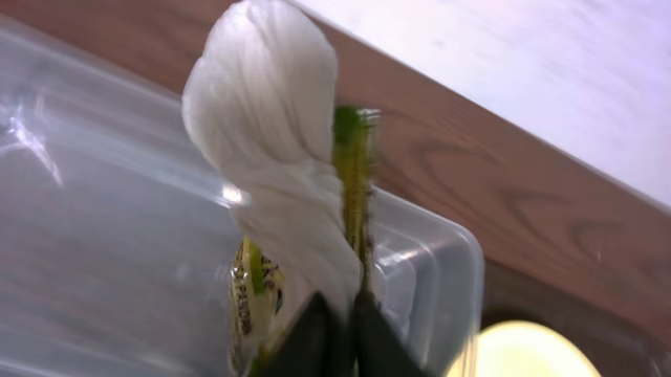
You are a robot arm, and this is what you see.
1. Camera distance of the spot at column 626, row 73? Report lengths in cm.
It's 30.6 centimetres away.
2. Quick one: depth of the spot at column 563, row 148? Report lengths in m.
I'd estimate 0.406 metres.
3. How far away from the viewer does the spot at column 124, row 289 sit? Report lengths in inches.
About 8.4 inches from the camera.
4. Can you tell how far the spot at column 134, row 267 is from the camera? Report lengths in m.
Somewhere near 0.220 metres.
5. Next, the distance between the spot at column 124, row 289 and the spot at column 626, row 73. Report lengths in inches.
It's about 17.4 inches.
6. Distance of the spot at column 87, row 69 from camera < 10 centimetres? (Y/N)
N
